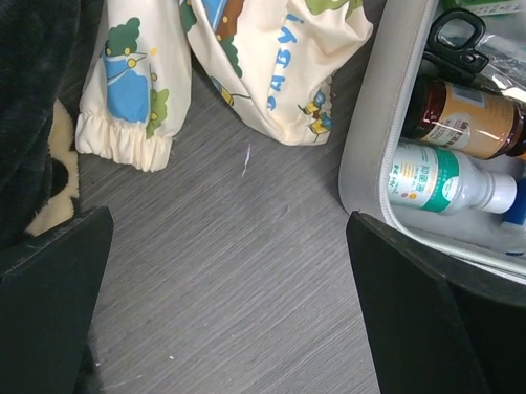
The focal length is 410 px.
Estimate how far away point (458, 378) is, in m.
0.076
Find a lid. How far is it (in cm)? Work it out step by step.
Position in the image: (504, 189)
Edges: (495, 213), (505, 174)
Size in pixels = sqrt((505 - 495)^2 + (213 - 174)^2) = 40 px
Physical size ≈ 2.7 cm
Depth = focal length * physical size / size in pixels = 410 * 2.7 / 40 = 27.7 cm
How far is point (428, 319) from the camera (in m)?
0.088
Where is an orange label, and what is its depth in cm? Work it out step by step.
Position in the image: (475, 124)
Edges: (461, 151), (479, 91)
Size in pixels = sqrt((479 - 461)^2 + (151 - 91)^2) = 63 px
Physical size ≈ 4.1 cm
Depth = focal length * physical size / size in pixels = 410 * 4.1 / 63 = 26.7 cm
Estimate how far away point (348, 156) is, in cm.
28.8
